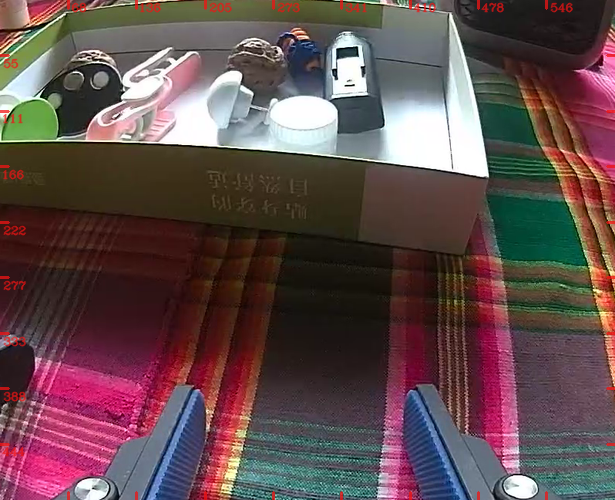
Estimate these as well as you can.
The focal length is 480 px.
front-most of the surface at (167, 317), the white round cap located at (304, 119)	The surface at (167, 317)
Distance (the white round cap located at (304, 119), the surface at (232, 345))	9.2 centimeters
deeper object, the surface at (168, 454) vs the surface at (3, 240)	The surface at (3, 240)
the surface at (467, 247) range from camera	16.2 centimeters
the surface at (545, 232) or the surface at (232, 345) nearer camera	The surface at (232, 345)
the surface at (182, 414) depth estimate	9.9 centimeters
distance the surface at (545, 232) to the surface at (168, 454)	15.3 centimeters
